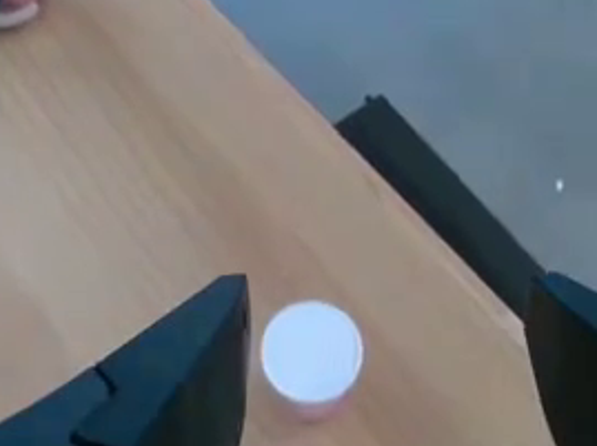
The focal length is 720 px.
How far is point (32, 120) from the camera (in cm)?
27.8
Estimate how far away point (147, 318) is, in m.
0.248
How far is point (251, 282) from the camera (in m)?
0.254
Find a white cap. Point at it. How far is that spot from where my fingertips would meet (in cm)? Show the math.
Where the fingertips would meet: pixel (403, 301), depth ≈ 10.9 cm
White cap: pixel (311, 358), depth ≈ 18.3 cm
Ahead = object depth − fingertip depth = 18.3 − 10.9 = 7.4 cm
Right of the fingertips ≈ -1.6 cm
Down from the fingertips ≈ 2.7 cm
Distance = √(ahead² + right² + down²) = √(7.4² + (-1.6)² + 2.7²) = 8.0 cm
